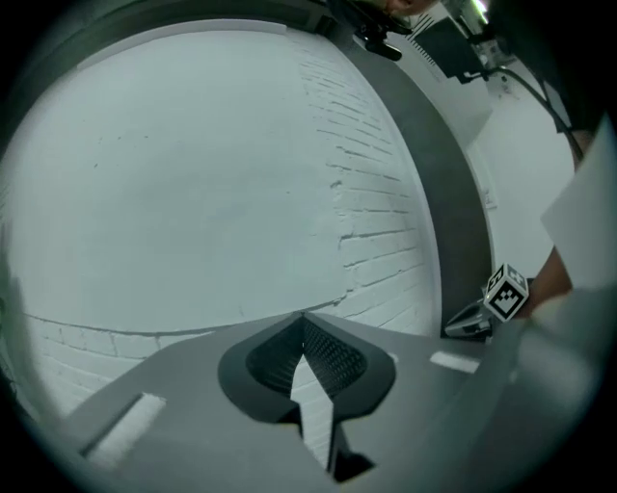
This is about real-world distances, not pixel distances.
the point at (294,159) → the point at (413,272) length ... 0.503 meters
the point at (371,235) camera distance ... 0.367 meters
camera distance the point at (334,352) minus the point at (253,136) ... -0.198 meters
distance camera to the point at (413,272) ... 0.431 meters
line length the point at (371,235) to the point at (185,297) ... 0.426 meters
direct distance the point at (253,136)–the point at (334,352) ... 0.391 meters
